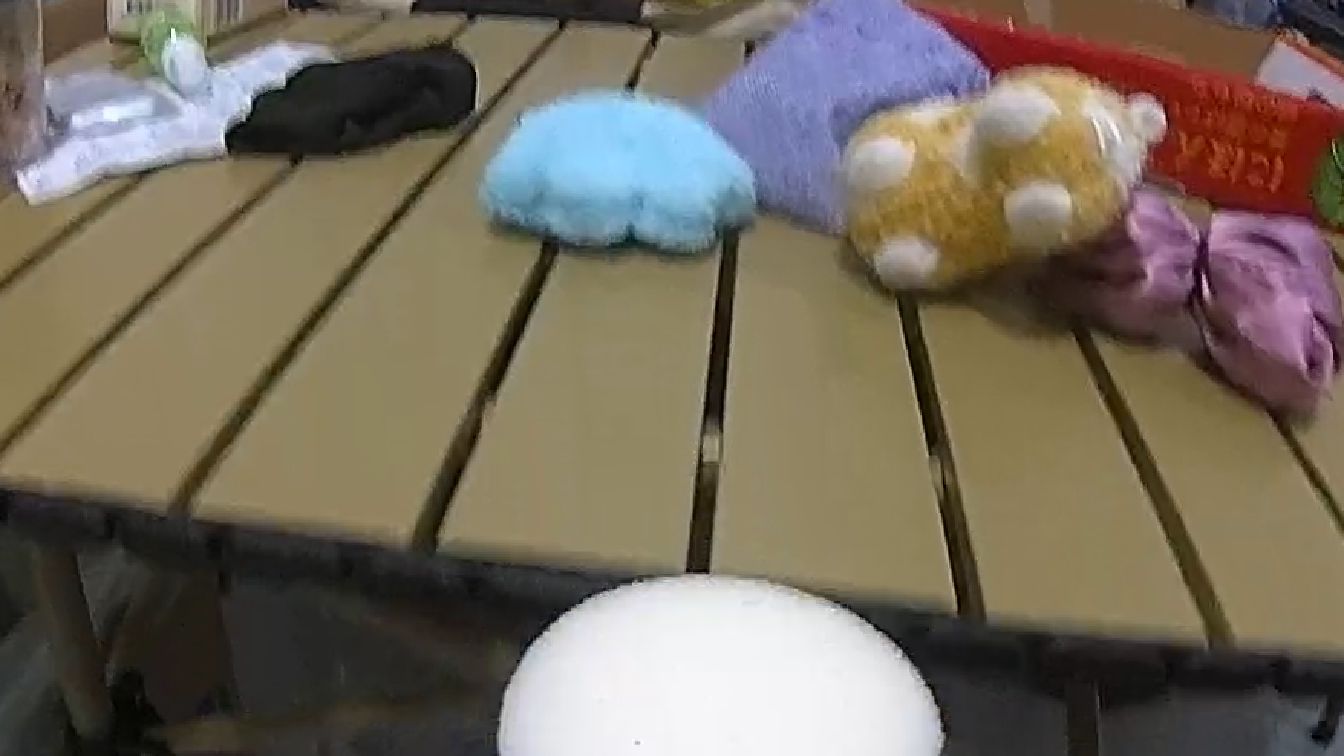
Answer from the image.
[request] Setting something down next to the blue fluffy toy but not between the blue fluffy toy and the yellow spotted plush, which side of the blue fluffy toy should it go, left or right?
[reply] left
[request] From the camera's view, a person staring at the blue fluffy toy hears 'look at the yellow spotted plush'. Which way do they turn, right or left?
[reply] right
